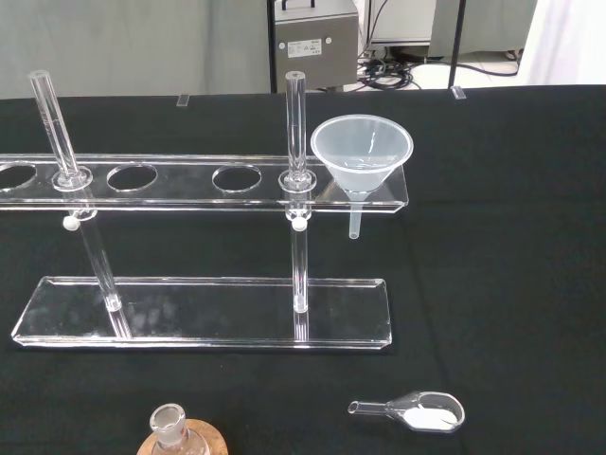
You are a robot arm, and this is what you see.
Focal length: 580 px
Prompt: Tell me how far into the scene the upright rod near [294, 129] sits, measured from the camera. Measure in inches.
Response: 19.6 inches

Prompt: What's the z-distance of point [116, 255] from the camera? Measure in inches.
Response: 28.5 inches

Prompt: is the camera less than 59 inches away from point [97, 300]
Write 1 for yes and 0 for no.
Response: 1

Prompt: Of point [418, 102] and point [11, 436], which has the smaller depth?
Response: point [11, 436]

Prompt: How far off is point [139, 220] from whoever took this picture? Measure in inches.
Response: 30.6 inches

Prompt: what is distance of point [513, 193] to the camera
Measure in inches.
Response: 32.5 inches

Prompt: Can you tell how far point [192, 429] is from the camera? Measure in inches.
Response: 19.7 inches

